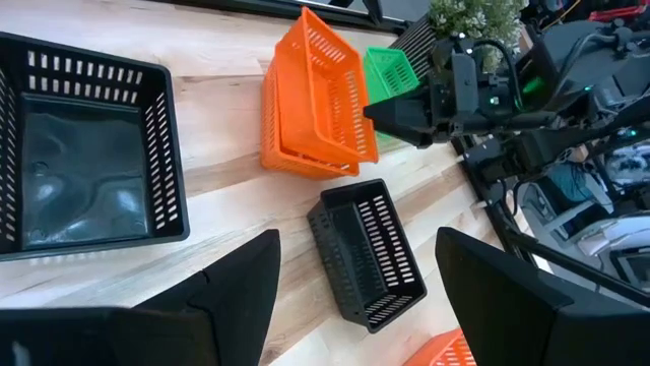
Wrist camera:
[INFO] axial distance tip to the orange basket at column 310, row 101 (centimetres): 23.7
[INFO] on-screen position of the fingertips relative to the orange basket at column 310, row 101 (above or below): below
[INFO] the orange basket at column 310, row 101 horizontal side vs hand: left
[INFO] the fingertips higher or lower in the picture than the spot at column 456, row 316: higher
